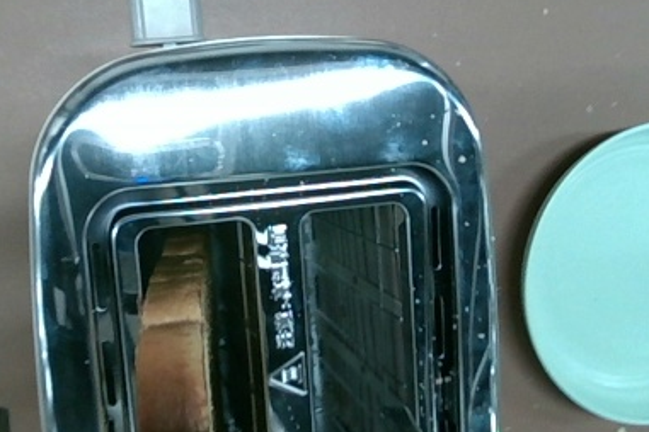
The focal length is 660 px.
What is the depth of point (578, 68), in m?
0.424
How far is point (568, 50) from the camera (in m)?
0.422
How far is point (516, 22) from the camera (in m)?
0.415
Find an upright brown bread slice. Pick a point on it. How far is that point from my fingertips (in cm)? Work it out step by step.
Where the fingertips would meet: pixel (194, 424), depth ≈ 16.4 cm
Upright brown bread slice: pixel (178, 424), depth ≈ 16.4 cm
Forward = object depth - fingertip depth = 16.4 - 16.4 = 0.0 cm
Right of the fingertips ≈ -0.4 cm
Down from the fingertips ≈ 0.0 cm
Distance = √(forward² + right² + down²) = √(0.0² + (-0.4)² + 0.0²) = 0.4 cm
